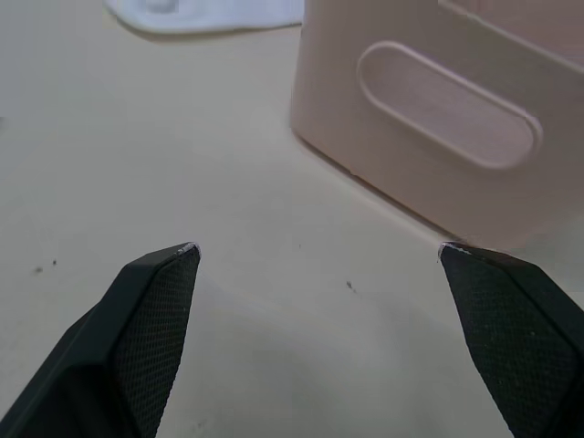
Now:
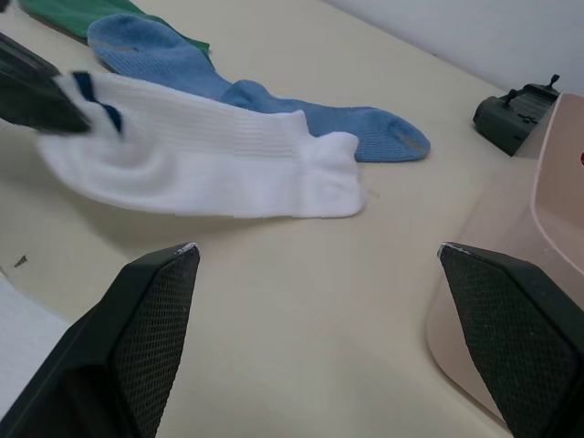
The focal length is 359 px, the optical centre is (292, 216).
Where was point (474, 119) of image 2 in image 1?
out of view
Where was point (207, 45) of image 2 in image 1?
out of view
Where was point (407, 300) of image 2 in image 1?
[289, 95]
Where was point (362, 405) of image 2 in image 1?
[219, 162]
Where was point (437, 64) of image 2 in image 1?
out of view
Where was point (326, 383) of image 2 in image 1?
[186, 146]
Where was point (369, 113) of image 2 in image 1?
out of view
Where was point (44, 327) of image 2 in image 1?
out of view
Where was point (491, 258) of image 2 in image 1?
on the gripper
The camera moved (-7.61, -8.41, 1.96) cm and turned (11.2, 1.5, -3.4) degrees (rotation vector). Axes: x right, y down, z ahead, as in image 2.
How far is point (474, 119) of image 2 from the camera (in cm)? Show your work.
Same point in image 1: out of view, so can't triangulate
Depth by eye ≈ 43.2 cm
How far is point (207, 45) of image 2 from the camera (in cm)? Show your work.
Same point in image 1: out of view, so can't triangulate
Depth by eye ≈ 38.8 cm
